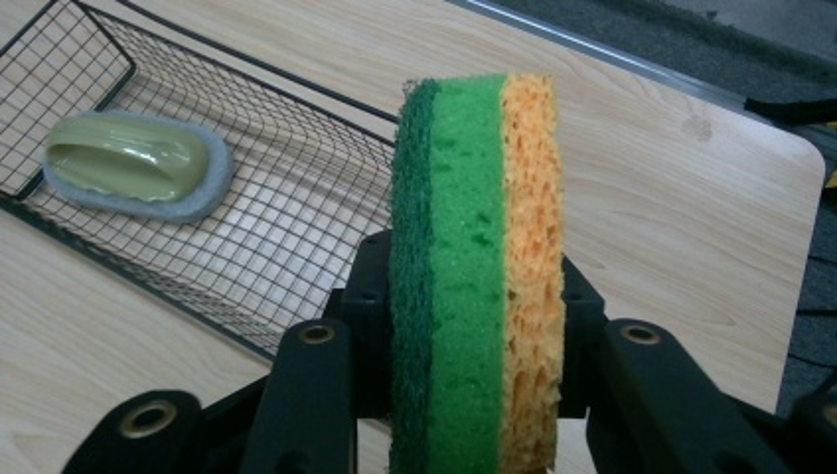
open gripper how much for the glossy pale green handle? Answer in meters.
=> Approximately 0.056m.
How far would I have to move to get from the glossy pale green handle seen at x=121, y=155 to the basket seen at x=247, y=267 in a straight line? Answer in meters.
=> Approximately 0.114m.
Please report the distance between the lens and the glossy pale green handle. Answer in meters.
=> Approximately 0.295m.
